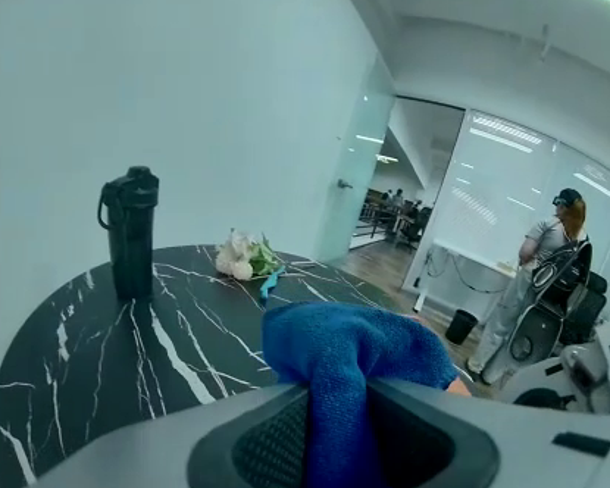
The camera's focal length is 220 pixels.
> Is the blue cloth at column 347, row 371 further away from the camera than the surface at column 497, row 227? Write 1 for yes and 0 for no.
0
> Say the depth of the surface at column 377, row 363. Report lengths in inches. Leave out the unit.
3.8
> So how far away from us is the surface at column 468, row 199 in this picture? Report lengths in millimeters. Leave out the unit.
2130
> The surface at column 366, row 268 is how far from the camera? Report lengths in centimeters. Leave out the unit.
292.9
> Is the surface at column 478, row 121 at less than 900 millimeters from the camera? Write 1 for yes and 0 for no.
0
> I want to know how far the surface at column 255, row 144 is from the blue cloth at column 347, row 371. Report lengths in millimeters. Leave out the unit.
1374
